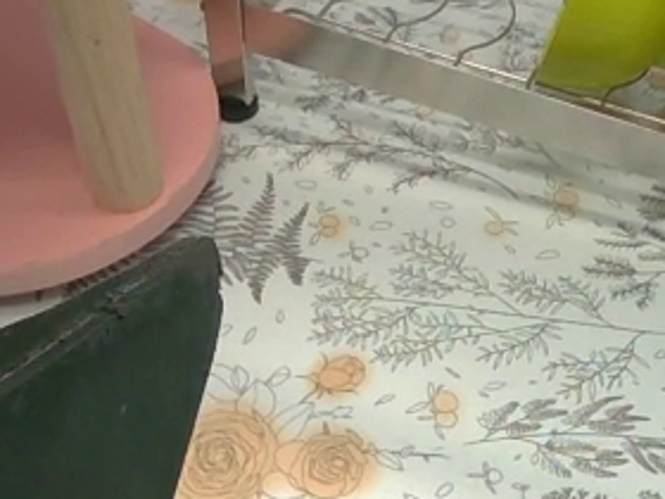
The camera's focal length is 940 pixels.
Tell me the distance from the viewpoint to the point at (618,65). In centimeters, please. 41.7 centimeters
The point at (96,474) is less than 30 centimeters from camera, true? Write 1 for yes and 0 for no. 1
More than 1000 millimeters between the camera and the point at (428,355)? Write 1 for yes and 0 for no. 0
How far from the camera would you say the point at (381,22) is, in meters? 0.549 meters
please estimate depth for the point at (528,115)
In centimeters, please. 41.4 centimeters
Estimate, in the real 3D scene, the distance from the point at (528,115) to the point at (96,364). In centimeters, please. 33.3 centimeters
